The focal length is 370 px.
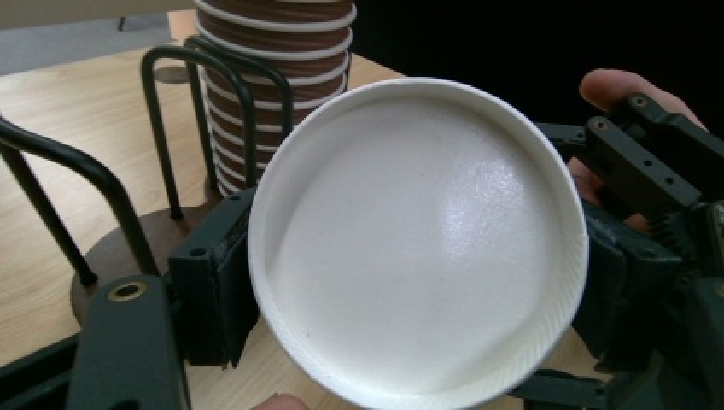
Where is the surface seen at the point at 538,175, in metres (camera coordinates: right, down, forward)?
(0.040, -0.007, 0.083)

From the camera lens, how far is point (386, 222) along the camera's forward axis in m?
0.087

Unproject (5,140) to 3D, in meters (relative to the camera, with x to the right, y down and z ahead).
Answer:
(-0.112, -0.020, 0.116)

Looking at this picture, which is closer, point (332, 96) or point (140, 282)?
point (140, 282)

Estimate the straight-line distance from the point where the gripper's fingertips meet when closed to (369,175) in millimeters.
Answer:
27

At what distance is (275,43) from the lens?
18.2cm

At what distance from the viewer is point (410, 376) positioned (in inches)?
3.12

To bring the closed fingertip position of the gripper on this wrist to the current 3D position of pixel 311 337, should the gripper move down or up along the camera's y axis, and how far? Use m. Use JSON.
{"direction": "down", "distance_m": 0.028}

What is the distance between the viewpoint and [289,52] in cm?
18.6

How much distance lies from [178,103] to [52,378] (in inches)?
14.94

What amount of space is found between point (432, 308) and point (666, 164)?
14.5 cm

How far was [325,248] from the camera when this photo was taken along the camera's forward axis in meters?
0.088

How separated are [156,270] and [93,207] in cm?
16.0

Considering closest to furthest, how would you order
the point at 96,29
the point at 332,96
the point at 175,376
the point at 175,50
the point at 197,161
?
the point at 175,376
the point at 175,50
the point at 332,96
the point at 197,161
the point at 96,29

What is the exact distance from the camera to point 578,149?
0.164 m

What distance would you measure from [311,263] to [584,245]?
2.30 inches

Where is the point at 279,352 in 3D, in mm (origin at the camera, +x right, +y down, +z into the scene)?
(-47, 84, 210)

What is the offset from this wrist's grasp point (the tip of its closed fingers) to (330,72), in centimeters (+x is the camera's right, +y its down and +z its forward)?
(-2.8, -7.7, 9.8)

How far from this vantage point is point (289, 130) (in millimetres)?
205

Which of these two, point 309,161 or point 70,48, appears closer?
point 309,161

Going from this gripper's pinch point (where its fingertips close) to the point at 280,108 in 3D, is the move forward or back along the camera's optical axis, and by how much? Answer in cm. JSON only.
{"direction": "forward", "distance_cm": 9.2}

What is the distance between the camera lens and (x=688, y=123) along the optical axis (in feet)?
0.492

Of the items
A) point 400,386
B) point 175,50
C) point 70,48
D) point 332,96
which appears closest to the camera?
point 400,386

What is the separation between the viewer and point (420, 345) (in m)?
0.082

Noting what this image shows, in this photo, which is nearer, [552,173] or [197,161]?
[552,173]

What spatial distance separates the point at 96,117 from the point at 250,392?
30.5cm
